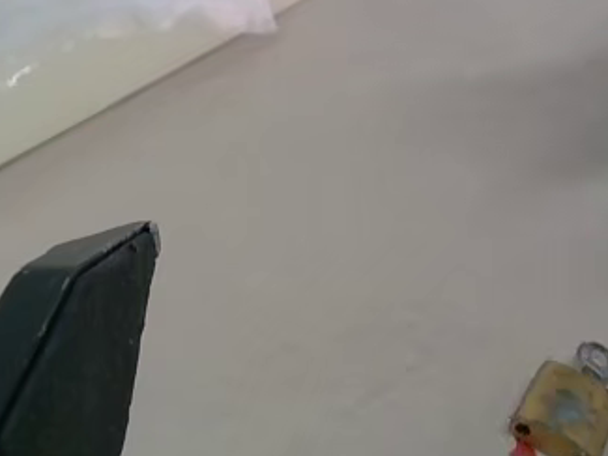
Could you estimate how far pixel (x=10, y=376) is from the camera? Depth: 2.6 in.
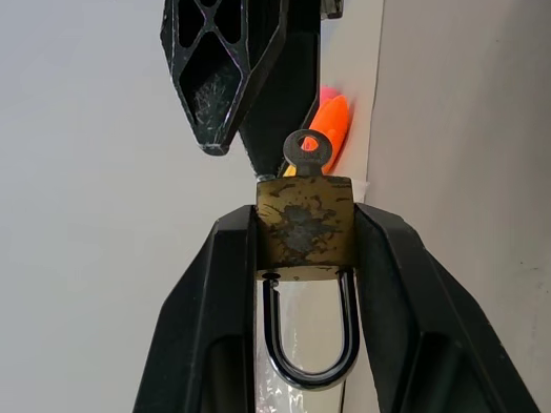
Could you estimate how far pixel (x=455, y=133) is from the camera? Depth: 10.7 in.
